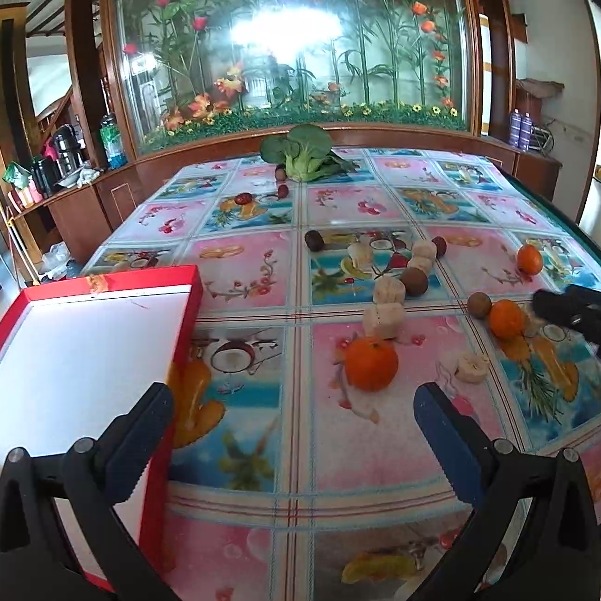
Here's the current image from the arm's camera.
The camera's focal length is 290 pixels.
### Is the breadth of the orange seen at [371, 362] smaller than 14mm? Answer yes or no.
No

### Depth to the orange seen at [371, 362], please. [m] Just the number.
0.160

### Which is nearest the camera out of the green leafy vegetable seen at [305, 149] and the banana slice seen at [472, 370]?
banana slice

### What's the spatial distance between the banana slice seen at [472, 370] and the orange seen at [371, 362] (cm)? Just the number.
7.4

